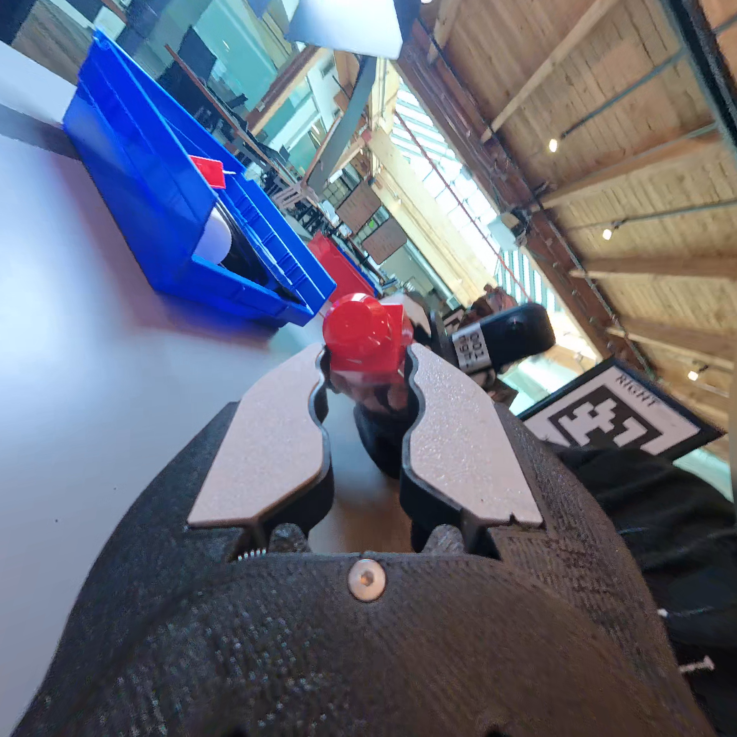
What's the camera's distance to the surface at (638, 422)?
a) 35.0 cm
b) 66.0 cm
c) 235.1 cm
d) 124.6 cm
b
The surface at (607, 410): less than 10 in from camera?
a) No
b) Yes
a
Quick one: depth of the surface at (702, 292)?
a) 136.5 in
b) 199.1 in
a
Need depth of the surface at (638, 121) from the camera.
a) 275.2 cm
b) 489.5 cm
a
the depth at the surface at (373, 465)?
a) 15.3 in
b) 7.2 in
a
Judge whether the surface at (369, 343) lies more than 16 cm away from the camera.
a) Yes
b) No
b
